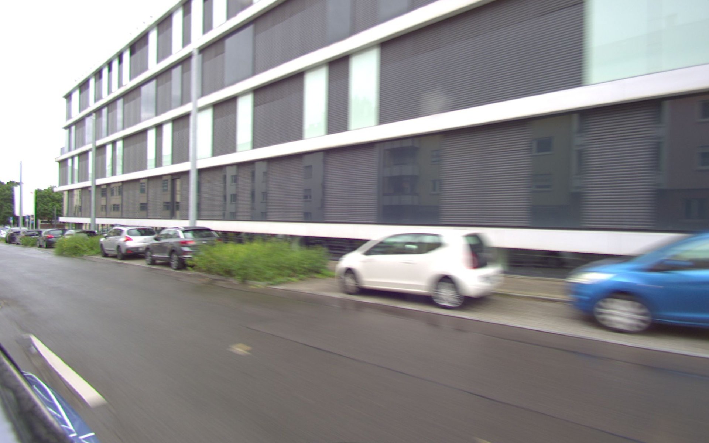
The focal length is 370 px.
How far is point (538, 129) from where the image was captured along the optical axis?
10.2m

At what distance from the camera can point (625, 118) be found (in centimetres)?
901

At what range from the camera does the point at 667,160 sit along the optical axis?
27.6 feet

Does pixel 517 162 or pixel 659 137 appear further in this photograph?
pixel 517 162

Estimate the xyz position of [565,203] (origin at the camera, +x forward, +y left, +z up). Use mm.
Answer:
(9747, -5727, 428)

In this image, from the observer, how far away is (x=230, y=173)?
2048cm

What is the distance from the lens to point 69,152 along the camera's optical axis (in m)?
42.8

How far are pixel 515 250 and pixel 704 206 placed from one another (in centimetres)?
397

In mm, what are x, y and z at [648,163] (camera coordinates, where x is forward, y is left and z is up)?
(8701, -7067, 1308)

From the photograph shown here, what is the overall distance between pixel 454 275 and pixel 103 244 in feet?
62.9

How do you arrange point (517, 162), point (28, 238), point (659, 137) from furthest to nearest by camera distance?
point (28, 238) → point (517, 162) → point (659, 137)

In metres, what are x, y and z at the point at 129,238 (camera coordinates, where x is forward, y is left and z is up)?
(17.39, 10.39, -0.84)

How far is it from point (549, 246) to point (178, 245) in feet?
39.5

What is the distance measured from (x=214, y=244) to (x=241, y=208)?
7214 mm

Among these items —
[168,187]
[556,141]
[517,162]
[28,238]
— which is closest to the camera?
[556,141]

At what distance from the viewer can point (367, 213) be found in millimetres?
14181

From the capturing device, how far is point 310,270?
1176 cm

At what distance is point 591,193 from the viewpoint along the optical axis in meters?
9.40

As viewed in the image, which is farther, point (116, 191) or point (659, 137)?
point (116, 191)

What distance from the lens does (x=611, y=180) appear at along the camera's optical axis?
9.15 m

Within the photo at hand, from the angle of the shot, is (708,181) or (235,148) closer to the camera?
(708,181)

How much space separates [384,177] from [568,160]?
5.91 meters

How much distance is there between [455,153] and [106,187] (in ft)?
112
